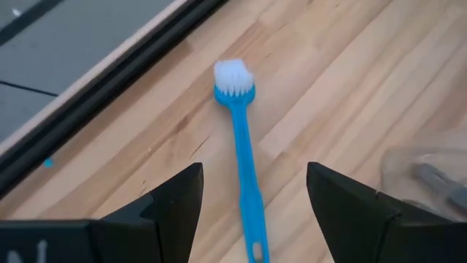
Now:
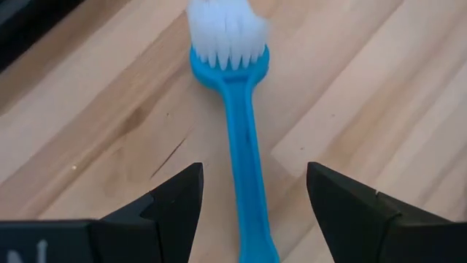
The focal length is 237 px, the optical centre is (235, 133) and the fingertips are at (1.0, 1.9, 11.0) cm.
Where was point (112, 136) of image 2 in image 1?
[170, 132]
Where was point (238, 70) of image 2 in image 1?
[238, 97]
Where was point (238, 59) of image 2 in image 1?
[238, 92]
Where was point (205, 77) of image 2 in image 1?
[221, 100]
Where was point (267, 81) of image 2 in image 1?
[257, 100]
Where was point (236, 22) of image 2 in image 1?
[236, 74]
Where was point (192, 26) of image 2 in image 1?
[215, 76]
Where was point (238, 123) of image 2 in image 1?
[239, 127]
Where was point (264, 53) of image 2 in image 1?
[252, 88]
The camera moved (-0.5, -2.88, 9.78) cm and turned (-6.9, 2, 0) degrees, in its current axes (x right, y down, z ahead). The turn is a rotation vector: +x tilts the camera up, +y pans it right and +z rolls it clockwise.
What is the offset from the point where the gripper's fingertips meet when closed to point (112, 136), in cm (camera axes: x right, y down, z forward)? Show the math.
In image 1: (170, 132)
Lens distortion: small
Corrected for the turn = (170, 132) rotated by (6.9, -2, 0) degrees = (160, 103)
Parallax in x = 160 - 112 = 48 px
Pixels from centre = 160 - 235 = -75 px
Depth = (focal length × move right - pixels from centre × move ahead) / parallax = (237 × (-0.5) - (-75) × 9.78) / 48 = (-118.5 - (-733.5)) / 48 = 615 / 48 = 12.8 cm
Right of the camera = (x - centre x) × depth / focal length = (112 - 235) × 12.8 / 237 = -6.6 cm
Down from the camera = (y - centre y) × depth / focal length = (136 - 133) × 12.8 / 237 = 0.2 cm
Offset = (right, down, depth) - fingertips = (-6.6, 0.2, 12.8) - (1.0, 1.9, 11.0) = (-7.6, -1.7, 1.8) cm
Between the fingers? no
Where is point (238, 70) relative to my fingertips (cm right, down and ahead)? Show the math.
In image 1: (238, 97)
Lens distortion: small
Corrected for the turn = (238, 97) rotated by (6.9, -2, 0) degrees = (230, 67)
Parallax in x = 230 - 238 = -8 px, too small to triangulate
Depth by eye ≈ 10.4 cm
Right of the camera = (x - centre x) × depth / focal length = (238 - 235) × 10.4 / 237 = 0.1 cm
Down from the camera = (y - centre y) × depth / focal length = (70 - 133) × 10.4 / 237 = -2.8 cm
Offset = (right, down, depth) - fingertips = (0.1, -2.8, 10.4) - (1.0, 1.9, 11.0) = (-0.9, -4.7, -0.6) cm
Between the fingers? no
